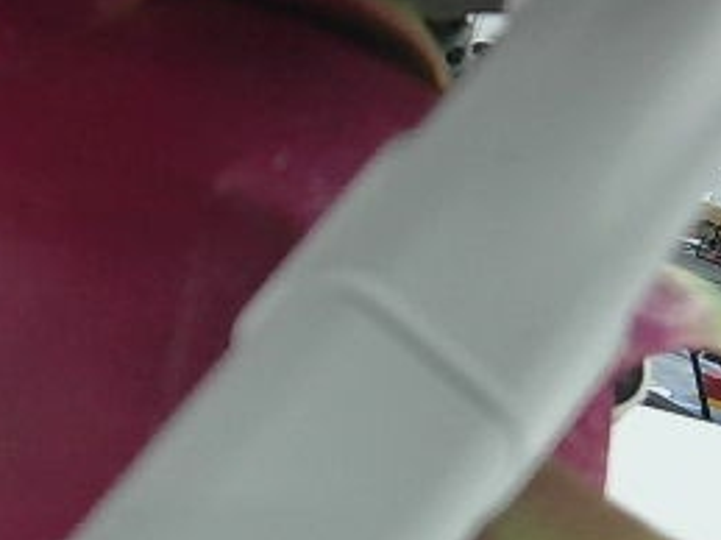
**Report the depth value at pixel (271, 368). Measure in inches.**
Pixel (271, 368) appears at a camera distance of 2.5 in.

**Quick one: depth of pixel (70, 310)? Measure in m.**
Pixel (70, 310) is at a depth of 0.084 m.

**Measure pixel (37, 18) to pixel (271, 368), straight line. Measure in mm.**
The segment joining pixel (37, 18) and pixel (271, 368) has a length of 40 mm.

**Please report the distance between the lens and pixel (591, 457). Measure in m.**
In camera coordinates, pixel (591, 457) has a depth of 0.112 m.

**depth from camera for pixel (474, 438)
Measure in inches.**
The z-distance from the camera to pixel (474, 438) is 2.5 in.

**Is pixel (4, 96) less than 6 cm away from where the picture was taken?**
No.

